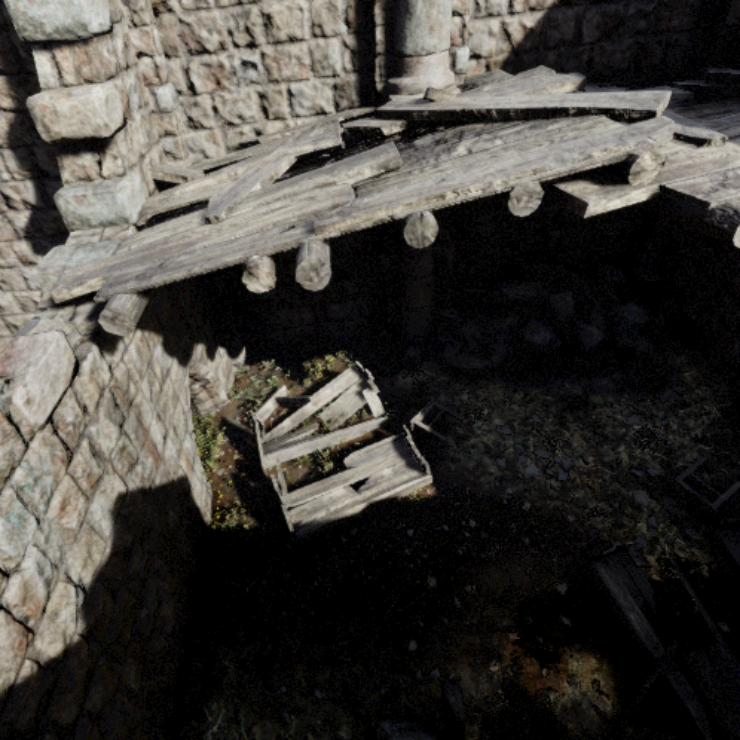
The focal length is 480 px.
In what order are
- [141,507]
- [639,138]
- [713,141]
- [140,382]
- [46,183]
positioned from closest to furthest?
[639,138], [713,141], [141,507], [140,382], [46,183]

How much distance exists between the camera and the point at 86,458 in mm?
4378

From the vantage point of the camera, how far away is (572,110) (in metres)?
4.76

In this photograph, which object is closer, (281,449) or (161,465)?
(161,465)

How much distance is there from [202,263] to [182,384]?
10.9 ft

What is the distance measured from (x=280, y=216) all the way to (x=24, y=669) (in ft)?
13.4

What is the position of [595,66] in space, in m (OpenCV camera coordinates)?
(3.41, -4.60, 7.28)

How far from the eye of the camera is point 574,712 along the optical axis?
5.19m

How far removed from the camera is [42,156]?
7348 mm

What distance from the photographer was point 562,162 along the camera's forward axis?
397 cm

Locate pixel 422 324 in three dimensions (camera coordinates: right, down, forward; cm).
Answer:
(101, -87, 921)

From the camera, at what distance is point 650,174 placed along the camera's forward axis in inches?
156

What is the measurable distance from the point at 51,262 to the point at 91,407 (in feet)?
6.06

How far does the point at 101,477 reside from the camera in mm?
4588

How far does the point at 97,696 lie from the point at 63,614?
0.93m

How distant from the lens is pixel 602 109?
4.61 m

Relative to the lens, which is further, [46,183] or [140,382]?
[46,183]

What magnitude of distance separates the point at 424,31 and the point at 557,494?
662cm

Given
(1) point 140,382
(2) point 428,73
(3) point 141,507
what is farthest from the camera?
(2) point 428,73

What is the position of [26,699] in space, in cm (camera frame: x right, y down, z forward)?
(-239, 229, 326)

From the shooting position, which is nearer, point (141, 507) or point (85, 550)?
point (85, 550)

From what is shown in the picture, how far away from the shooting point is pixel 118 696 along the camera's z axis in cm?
440

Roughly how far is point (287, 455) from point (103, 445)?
3.51 metres
